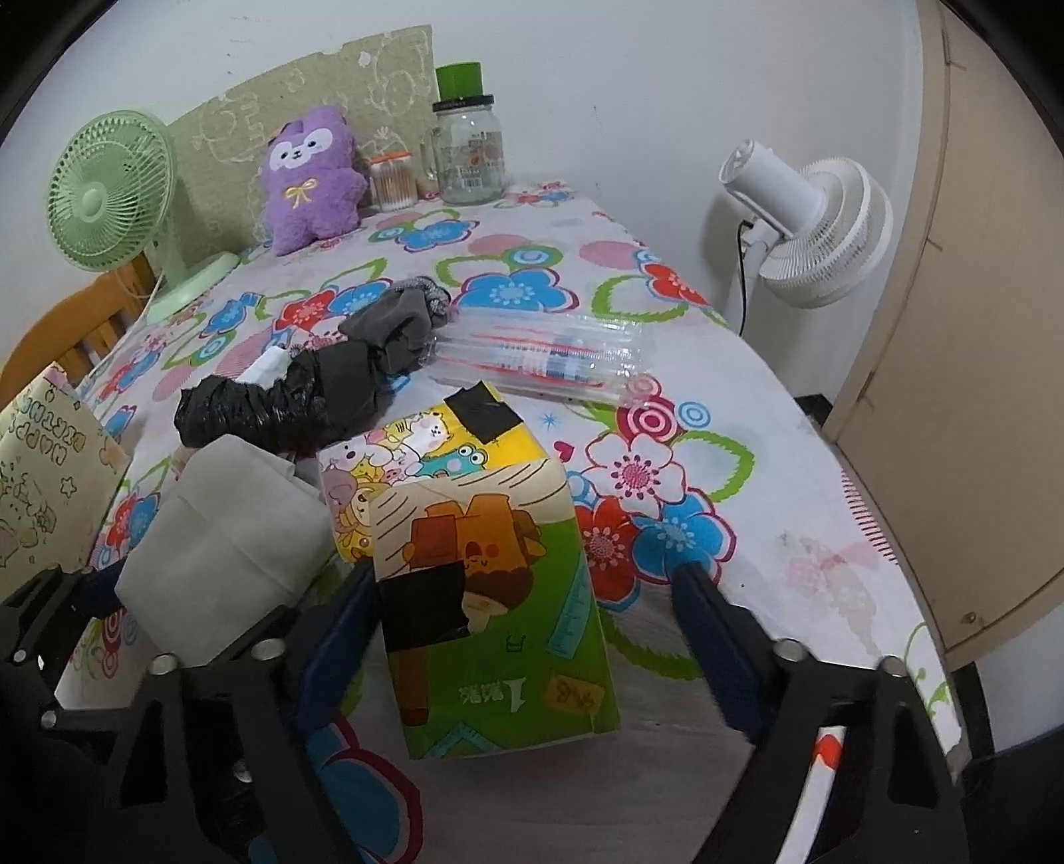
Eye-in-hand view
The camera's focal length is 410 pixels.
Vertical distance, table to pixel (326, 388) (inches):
1.2
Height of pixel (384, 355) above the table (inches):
0.8
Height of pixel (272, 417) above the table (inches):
1.0
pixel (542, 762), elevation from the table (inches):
0.0
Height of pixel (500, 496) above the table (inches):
1.7
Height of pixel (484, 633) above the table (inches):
1.3
